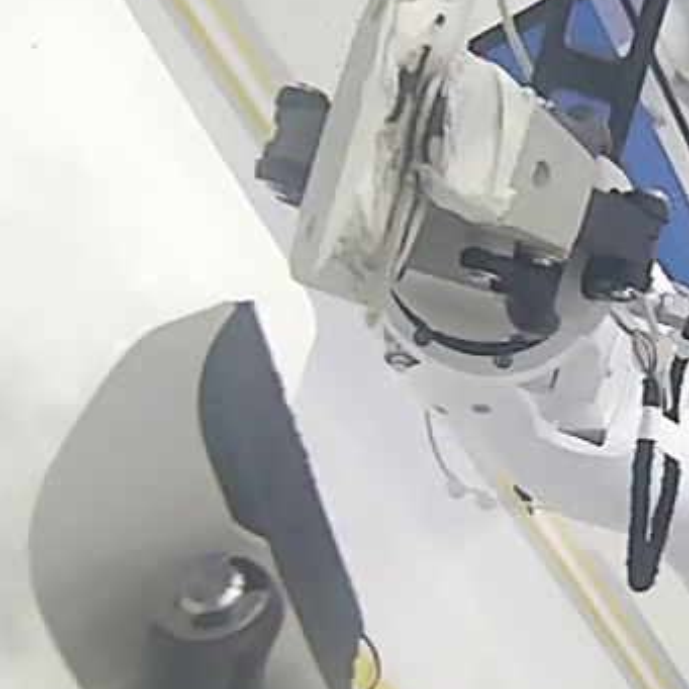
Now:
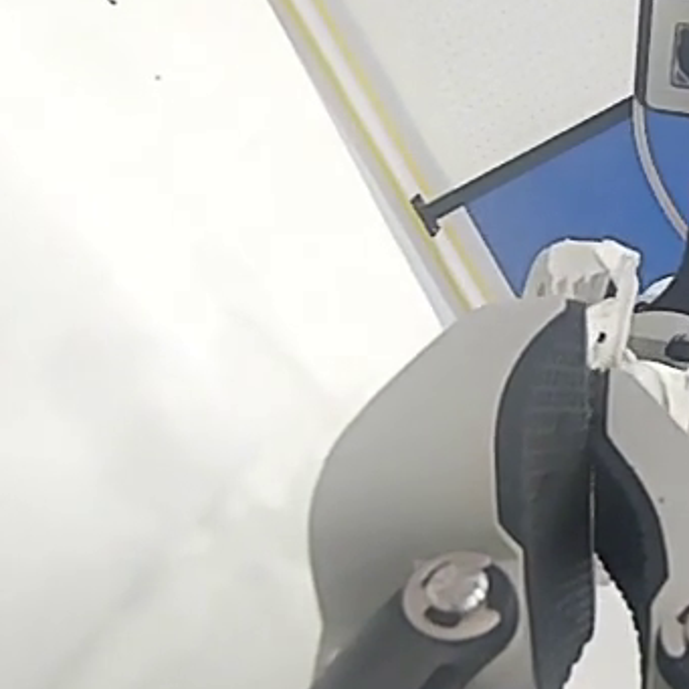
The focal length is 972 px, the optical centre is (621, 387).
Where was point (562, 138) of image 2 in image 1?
hidden
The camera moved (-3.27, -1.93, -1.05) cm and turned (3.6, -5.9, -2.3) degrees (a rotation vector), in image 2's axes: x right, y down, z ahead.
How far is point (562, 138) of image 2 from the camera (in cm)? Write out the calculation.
Same point in image 1: hidden, so can't triangulate
Depth by eye: about 310.0 cm
